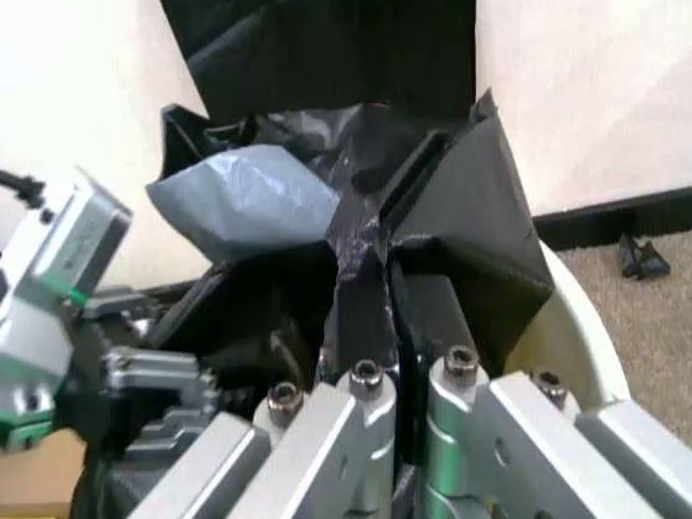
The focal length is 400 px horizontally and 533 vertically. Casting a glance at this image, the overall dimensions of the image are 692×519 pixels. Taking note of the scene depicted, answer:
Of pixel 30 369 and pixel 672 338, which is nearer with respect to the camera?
pixel 30 369

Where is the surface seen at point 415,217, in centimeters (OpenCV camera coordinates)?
(2.3, -1.1, 13.5)

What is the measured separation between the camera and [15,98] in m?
0.494

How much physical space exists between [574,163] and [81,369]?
0.516 m

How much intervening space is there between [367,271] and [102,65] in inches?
18.74

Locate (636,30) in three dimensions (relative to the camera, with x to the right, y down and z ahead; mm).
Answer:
(288, -170, 395)

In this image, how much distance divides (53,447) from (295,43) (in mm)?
490

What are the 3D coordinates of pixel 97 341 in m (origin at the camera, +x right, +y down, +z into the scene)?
(-0.126, 0.031, 0.199)

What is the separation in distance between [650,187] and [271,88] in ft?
1.548

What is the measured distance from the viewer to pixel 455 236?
0.137 m

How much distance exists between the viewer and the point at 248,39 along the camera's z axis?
0.402 metres

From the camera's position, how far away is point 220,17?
382 mm

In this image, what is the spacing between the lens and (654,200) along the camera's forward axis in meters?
0.505

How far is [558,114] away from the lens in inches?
17.77

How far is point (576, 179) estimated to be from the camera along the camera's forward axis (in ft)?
1.634

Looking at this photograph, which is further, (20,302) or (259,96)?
(259,96)

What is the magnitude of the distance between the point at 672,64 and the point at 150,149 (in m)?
0.602

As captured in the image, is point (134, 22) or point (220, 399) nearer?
point (220, 399)

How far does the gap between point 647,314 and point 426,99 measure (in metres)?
0.338

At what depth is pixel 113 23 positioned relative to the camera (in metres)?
0.435

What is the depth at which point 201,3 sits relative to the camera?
14.54 inches
